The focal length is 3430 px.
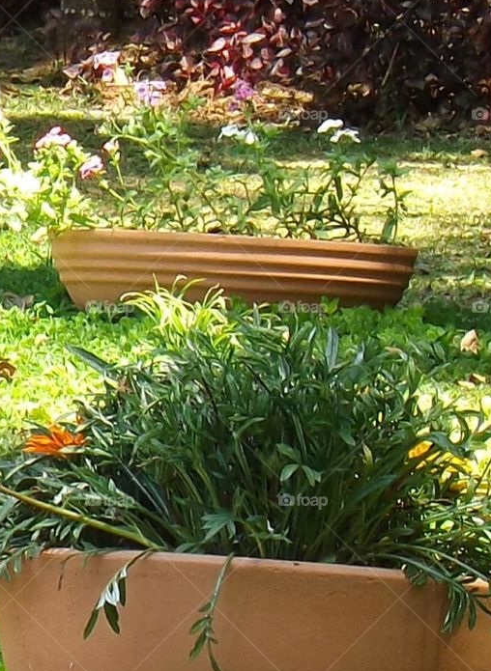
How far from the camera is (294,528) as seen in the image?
497 cm

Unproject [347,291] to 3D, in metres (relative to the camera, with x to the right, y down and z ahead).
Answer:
(0.41, -0.18, 13.72)

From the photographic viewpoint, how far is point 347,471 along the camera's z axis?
490 centimetres

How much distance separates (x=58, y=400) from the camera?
38.6 ft

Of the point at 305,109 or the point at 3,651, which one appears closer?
the point at 3,651

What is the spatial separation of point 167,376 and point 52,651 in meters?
0.63

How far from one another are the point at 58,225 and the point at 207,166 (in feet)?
23.4

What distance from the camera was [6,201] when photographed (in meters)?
17.7

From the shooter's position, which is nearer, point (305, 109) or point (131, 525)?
point (131, 525)

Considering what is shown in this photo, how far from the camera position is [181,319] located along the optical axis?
7.33 metres

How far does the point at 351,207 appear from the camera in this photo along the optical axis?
48.2 feet

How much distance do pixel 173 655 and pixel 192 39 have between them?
874 inches

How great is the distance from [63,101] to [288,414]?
813 inches

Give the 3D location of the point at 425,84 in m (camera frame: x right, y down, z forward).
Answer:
(1.29, -1.80, 24.67)

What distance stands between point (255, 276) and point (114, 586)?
8757 mm

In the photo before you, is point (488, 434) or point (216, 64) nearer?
point (488, 434)

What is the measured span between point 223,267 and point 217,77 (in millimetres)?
12682

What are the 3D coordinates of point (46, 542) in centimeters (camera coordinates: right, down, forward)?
(-29, 30, 492)

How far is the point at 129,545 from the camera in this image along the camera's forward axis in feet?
16.3

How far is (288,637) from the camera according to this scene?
465 centimetres

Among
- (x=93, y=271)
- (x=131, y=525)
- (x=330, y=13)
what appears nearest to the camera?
(x=131, y=525)

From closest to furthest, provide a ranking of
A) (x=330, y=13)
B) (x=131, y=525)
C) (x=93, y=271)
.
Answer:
(x=131, y=525), (x=93, y=271), (x=330, y=13)

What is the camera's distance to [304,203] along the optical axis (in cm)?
1489
